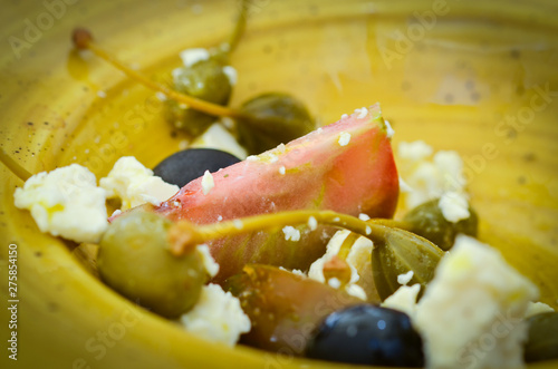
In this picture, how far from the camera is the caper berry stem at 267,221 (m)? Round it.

0.15 m

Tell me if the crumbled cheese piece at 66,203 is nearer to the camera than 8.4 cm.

No

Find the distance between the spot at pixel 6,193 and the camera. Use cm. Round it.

16 cm

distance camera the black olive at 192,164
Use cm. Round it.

19 cm

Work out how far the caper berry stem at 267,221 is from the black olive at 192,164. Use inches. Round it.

2 in

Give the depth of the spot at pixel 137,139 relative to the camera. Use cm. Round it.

20 cm

